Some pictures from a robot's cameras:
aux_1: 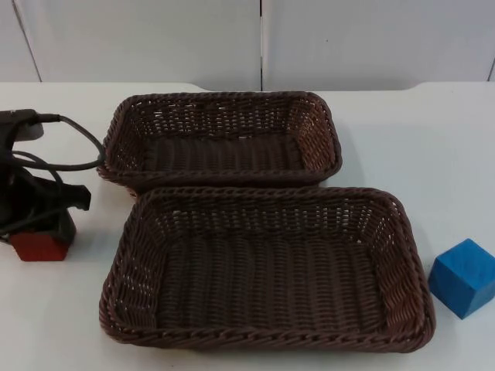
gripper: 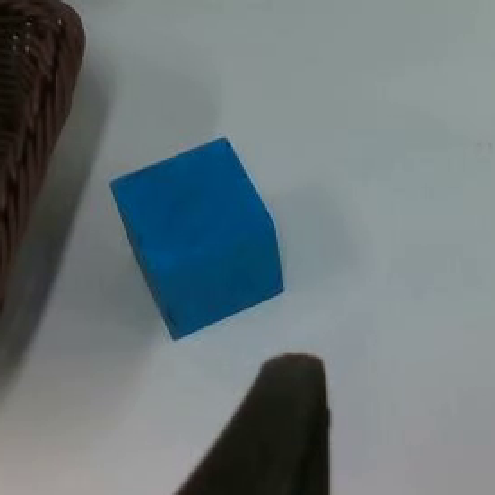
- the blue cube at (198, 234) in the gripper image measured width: 5.0 cm.
